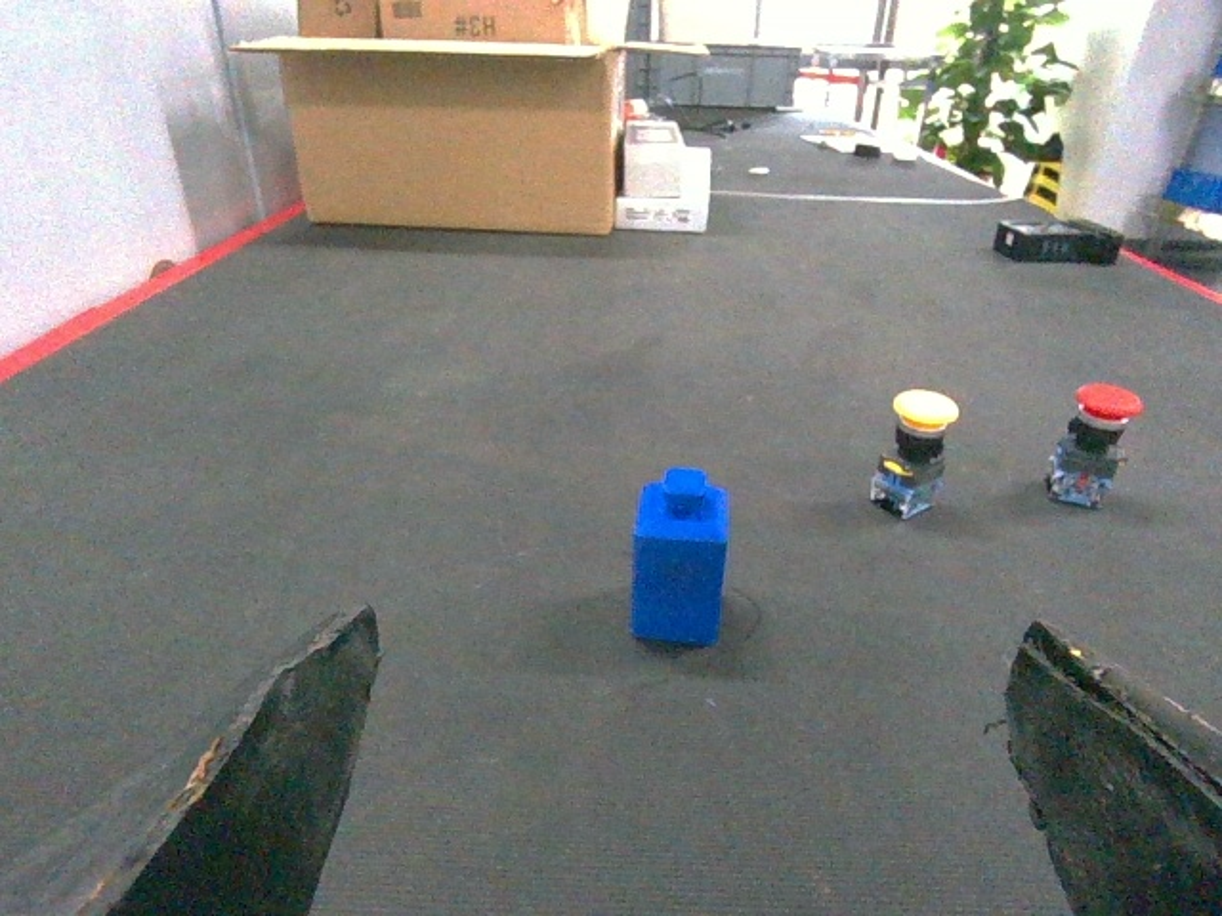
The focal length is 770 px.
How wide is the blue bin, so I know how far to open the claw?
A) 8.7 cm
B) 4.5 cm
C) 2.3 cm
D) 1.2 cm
B)

